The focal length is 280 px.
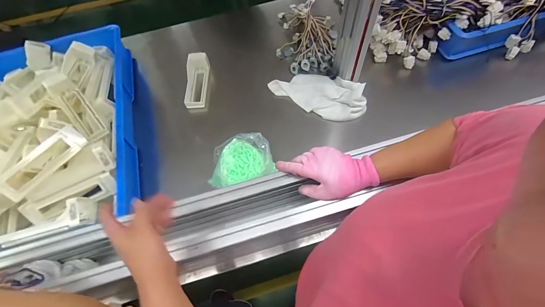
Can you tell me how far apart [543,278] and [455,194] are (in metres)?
0.084

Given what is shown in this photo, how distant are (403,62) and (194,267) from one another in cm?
75.3

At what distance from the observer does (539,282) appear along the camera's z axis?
0.587 ft

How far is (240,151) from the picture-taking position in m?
0.606

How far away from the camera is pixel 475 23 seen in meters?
0.721

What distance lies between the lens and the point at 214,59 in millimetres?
1054

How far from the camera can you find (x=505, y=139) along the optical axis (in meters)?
0.250

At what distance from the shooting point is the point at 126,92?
767 mm

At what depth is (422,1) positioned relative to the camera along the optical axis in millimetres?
713

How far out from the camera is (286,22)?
89.5 centimetres

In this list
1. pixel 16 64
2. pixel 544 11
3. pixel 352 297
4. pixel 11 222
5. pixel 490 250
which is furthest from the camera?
pixel 16 64

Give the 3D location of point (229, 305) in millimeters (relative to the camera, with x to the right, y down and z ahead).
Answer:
(-182, 640, 1175)

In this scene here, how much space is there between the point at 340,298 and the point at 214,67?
3.162 ft

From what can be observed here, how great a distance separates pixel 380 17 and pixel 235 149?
54.6 cm

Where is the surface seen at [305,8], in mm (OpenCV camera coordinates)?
(99, -439, 846)

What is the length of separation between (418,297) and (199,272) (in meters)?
0.460

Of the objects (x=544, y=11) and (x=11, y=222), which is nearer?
(x=11, y=222)

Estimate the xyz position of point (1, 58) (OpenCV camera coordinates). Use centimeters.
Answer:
(-78.0, -27.4, 80.4)

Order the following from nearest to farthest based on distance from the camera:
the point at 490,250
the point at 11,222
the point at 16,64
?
the point at 490,250, the point at 11,222, the point at 16,64

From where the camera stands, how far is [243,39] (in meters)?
1.007

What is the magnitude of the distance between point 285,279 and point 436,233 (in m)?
1.129

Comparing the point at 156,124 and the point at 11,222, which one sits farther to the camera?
the point at 156,124

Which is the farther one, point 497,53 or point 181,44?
point 181,44
